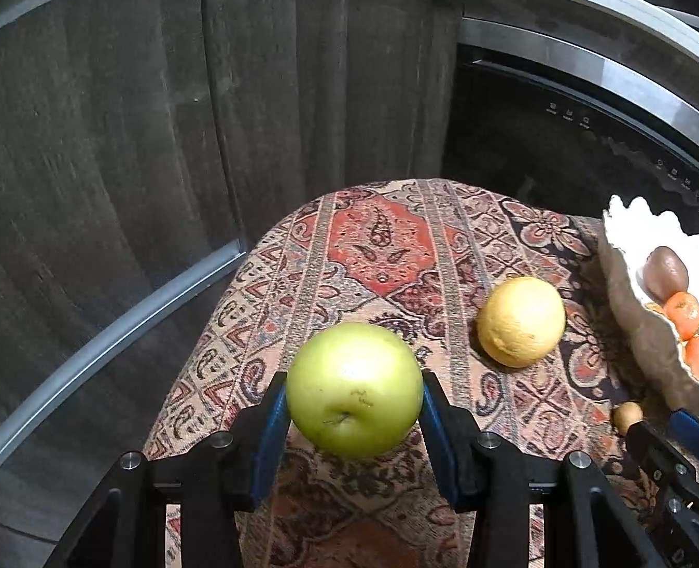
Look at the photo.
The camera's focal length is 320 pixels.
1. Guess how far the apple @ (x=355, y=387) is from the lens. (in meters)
The depth is 0.089 meters.
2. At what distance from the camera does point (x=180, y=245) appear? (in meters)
The depth is 0.294 meters.
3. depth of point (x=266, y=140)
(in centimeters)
31.1 centimeters from the camera.
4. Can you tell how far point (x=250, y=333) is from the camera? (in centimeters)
Somewhere near 20.0 centimeters.
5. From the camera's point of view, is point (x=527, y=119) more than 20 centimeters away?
yes
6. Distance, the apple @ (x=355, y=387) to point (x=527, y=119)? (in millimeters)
Roughly 506 millimeters in a straight line.
